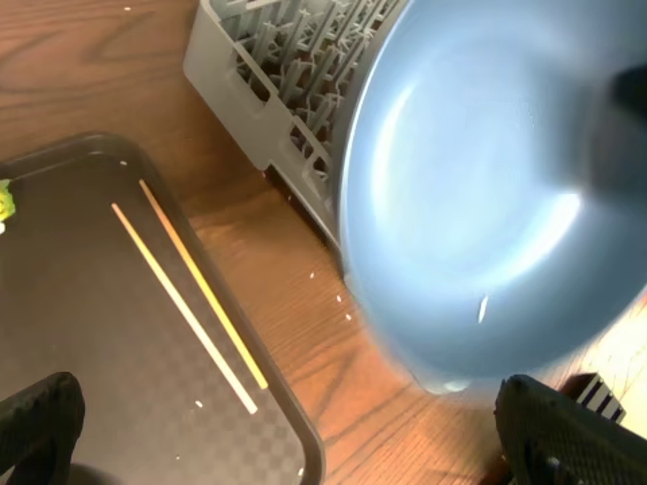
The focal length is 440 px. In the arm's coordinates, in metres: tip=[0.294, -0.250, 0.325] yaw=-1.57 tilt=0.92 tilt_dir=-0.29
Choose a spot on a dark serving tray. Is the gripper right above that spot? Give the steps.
Dark serving tray: pixel (78, 315)
Going straight down, the gripper lands at: (156, 422)
Gap right in the image ≈ -0.078 m
Gap up in the image ≈ 0.085 m
Image right, in the arm's axes = (cos(yaw), sin(yaw)) = (cos(-1.57), sin(-1.57)) = (0.001, -1.000)
Image up, in the arm's axes = (-sin(yaw), cos(yaw)) = (1.000, 0.001)
Move = gap right * image right + gap up * image up = -0.078 * (0.001, -1.000) + 0.085 * (1.000, 0.001) = (0.085, 0.078) m
Target = tip + move = (0.294, -0.250) + (0.085, 0.078) = (0.379, -0.172) m
Distance to move = sqrt(0.085^2 + 0.078^2) = 0.115 m
Lined up (within 0.02 m)? 0.115 >= 0.02, so no
